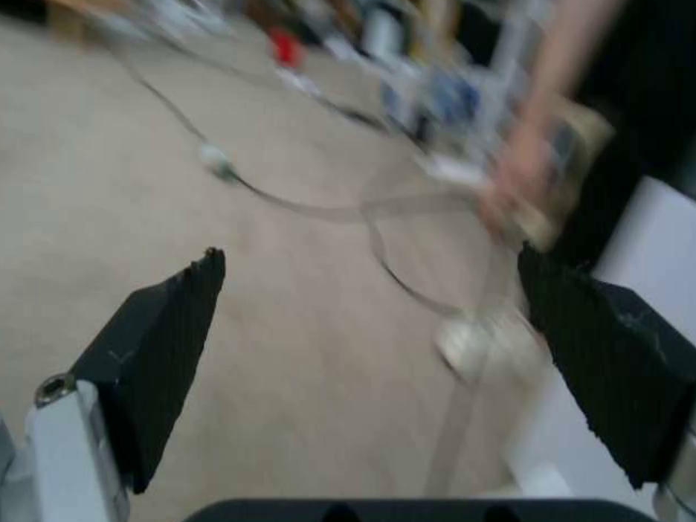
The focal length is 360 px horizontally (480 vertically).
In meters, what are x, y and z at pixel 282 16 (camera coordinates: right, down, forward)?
(-0.602, -1.694, 3.308)

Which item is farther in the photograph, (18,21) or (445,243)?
(18,21)

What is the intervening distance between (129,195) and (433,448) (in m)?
0.84

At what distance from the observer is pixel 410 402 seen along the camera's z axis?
68.9cm

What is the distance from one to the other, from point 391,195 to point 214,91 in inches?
37.76

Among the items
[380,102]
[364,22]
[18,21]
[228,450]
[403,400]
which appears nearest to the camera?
[228,450]

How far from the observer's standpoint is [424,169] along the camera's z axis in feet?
5.84

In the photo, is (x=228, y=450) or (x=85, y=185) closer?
(x=228, y=450)

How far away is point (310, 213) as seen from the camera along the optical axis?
3.672ft

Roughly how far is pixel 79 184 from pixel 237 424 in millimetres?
674

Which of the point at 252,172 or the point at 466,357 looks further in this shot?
the point at 252,172

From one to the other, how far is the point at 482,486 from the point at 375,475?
0.19 meters

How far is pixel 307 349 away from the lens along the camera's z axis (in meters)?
0.71

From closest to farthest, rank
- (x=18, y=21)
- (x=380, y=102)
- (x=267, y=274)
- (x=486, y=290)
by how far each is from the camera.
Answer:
(x=267, y=274) → (x=486, y=290) → (x=18, y=21) → (x=380, y=102)

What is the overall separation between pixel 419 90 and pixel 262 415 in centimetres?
185.4

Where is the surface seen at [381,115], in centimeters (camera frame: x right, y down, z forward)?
(21.1, -70.1, 230.9)

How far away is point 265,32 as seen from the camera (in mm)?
3354

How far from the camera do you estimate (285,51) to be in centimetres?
256.9

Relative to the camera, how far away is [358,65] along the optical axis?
3532 mm

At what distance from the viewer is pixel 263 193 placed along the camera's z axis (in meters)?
1.11

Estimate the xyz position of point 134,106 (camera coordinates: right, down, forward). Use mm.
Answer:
(-788, -427, 1310)

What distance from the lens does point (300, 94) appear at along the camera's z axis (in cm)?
214.4

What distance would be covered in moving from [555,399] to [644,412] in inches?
21.83
